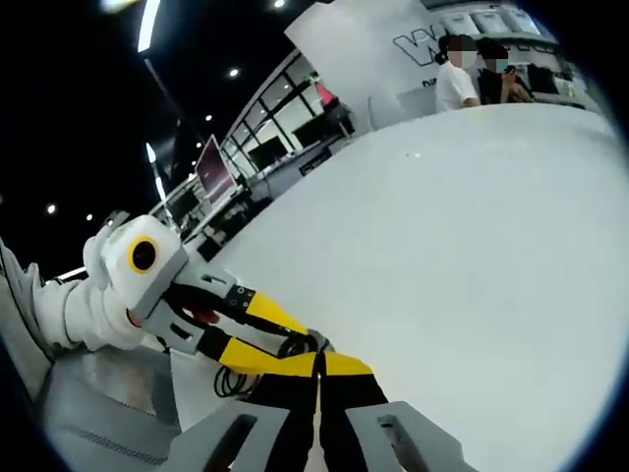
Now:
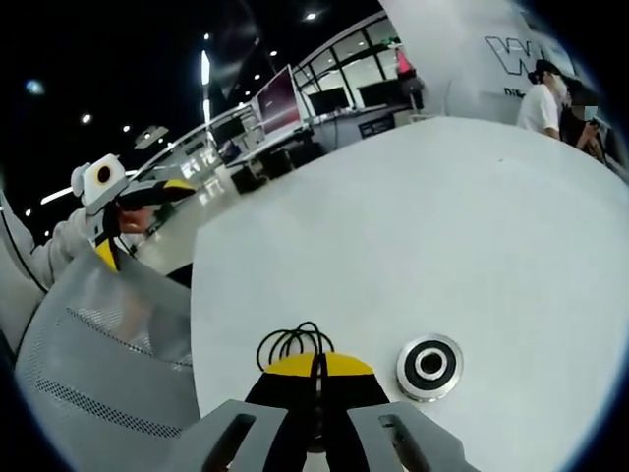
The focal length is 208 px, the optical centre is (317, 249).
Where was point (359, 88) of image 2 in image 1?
[294, 132]
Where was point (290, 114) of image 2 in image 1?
[225, 181]
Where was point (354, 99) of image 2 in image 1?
[292, 144]
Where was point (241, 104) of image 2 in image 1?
[191, 175]
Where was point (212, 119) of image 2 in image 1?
[168, 195]
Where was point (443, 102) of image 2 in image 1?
[369, 119]
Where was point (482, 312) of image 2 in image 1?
[374, 302]
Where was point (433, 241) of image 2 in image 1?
[333, 257]
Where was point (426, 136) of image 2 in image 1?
[346, 161]
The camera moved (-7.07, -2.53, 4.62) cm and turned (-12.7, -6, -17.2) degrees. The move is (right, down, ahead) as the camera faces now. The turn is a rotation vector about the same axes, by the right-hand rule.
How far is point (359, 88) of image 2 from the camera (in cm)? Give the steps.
Same point in image 1: (294, 132)
Lens distortion: too large to triangulate
Depth by eye: about 260.5 cm
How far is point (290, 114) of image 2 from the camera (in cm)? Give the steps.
Same point in image 1: (225, 181)
Lens distortion: too large to triangulate
Depth by eye: about 60.1 cm
